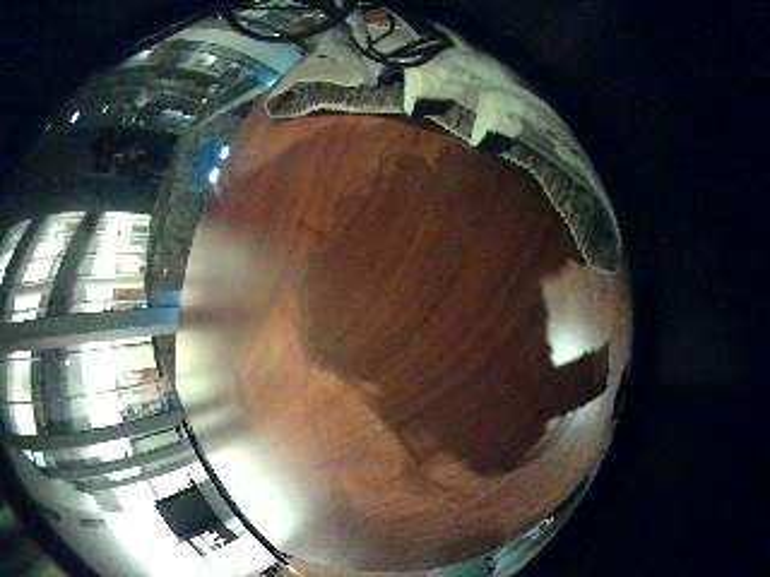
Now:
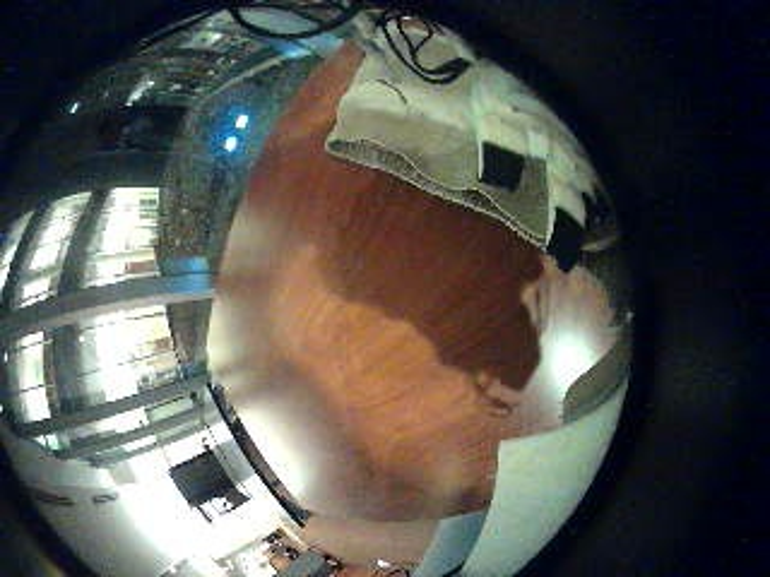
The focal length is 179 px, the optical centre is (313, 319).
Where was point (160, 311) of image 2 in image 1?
[145, 340]
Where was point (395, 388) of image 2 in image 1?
[328, 460]
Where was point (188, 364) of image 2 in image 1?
[173, 397]
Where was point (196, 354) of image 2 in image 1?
[175, 388]
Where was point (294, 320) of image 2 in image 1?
[233, 371]
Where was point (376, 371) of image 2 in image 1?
[306, 439]
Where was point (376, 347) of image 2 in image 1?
[302, 412]
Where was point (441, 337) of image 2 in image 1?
[373, 410]
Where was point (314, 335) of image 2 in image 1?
[249, 389]
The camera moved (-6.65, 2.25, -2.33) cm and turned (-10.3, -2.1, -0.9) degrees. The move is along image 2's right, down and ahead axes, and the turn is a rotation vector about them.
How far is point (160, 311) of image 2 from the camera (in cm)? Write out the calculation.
Match in image 1: (145, 340)
Lens distortion: too large to triangulate
Depth ~ 137.5 cm
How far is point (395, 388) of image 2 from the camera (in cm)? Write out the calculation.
Match in image 1: (328, 460)
Lens distortion: too large to triangulate
Depth ~ 16.3 cm
